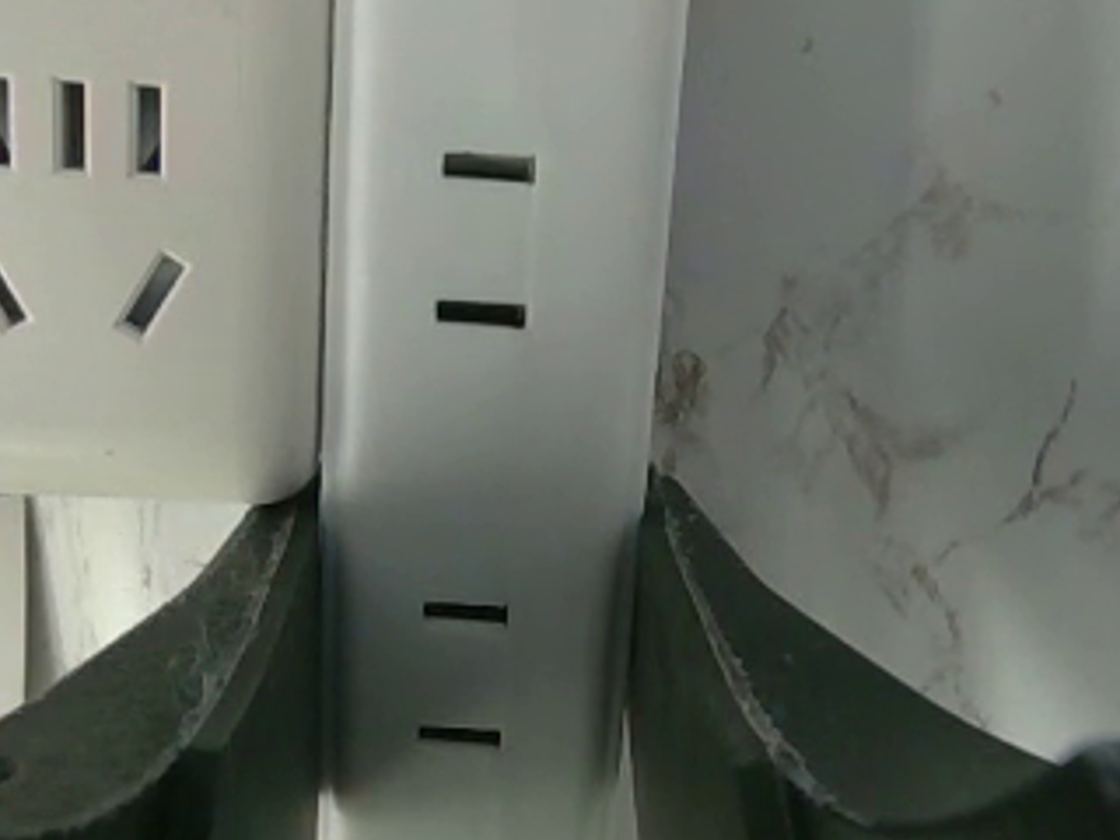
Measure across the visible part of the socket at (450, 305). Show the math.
Real size ~ 2.9 cm
Edges: (330, 303), (659, 311)
Apparent size = sqrt((659 - 330)**2 + (311 - 303)**2) = 329 px
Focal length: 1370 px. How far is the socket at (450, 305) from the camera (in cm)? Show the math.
Depth = focal length * real size / apparent size = 1370 * 2.9 / 329 = 12.1 cm
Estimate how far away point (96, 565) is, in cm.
42.1
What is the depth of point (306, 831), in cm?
11.4
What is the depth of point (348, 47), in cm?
11.5
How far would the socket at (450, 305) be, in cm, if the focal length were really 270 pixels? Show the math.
Depth = focal length * real size / apparent size = 270 * 2.9 / 329 = 2.4 cm
